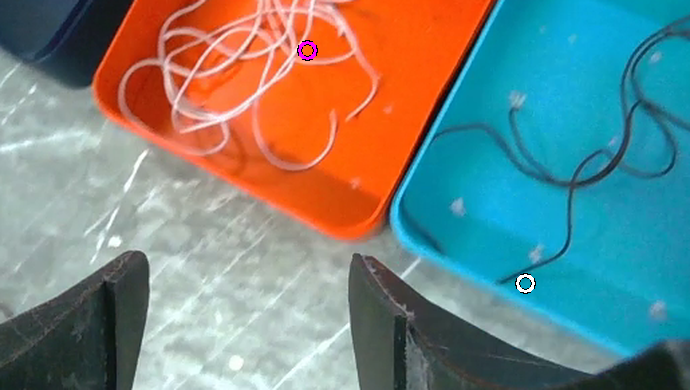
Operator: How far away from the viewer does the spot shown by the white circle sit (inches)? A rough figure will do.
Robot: 13 inches
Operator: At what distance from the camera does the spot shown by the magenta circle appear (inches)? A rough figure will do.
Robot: 15 inches
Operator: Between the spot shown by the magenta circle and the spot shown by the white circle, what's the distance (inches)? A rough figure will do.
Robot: 8 inches
